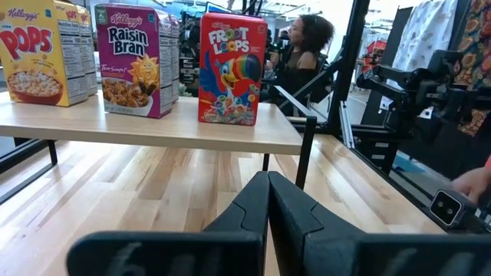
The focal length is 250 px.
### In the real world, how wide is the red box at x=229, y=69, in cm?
Roughly 7.3 cm.

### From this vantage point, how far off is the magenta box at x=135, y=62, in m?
Roughly 0.274 m.

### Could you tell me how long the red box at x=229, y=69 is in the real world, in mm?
Roughly 123 mm.

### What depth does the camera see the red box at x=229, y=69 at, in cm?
Roughly 28.8 cm.

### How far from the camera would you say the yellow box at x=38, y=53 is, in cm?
Roughly 29.1 cm.

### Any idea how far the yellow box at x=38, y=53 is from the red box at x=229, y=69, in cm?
Roughly 22.7 cm.

